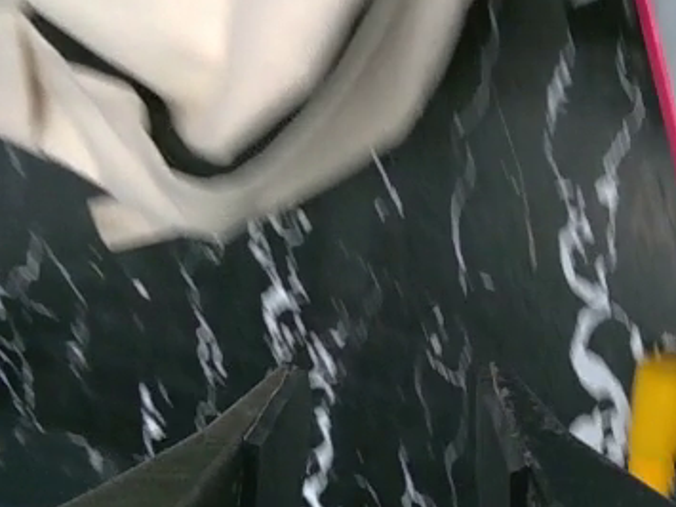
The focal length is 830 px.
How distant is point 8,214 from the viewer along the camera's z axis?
0.420 m

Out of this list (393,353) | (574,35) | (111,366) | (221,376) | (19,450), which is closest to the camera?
(574,35)

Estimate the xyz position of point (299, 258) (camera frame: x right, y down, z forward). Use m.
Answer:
(-0.015, 0.002, 0.347)

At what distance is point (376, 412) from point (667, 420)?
126mm

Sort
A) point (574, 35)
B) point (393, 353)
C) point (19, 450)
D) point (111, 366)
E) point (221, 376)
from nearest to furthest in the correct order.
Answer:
point (574, 35)
point (393, 353)
point (221, 376)
point (111, 366)
point (19, 450)

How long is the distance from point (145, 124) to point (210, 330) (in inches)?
5.48

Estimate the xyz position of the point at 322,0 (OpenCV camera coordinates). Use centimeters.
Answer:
(-0.3, -5.3, 17.7)

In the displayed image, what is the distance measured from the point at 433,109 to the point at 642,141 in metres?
0.075

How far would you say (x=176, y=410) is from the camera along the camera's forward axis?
408 millimetres

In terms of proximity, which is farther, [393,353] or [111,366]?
[111,366]

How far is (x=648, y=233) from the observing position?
27.4 centimetres

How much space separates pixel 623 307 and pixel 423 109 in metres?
0.102

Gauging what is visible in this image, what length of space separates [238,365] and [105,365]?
0.081 m

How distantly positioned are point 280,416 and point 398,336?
21.2cm

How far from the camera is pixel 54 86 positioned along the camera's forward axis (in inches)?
12.61

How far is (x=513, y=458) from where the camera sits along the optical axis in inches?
3.85

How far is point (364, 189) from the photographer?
32.2 centimetres

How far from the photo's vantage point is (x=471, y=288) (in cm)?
31.3

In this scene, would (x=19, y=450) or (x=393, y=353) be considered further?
(x=19, y=450)

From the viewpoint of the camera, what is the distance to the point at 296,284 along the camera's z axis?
0.352m

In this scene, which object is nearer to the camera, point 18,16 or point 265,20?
point 265,20

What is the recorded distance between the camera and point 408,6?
0.656ft

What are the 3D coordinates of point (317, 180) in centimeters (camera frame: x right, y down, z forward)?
(-0.5, -2.1, 24.2)
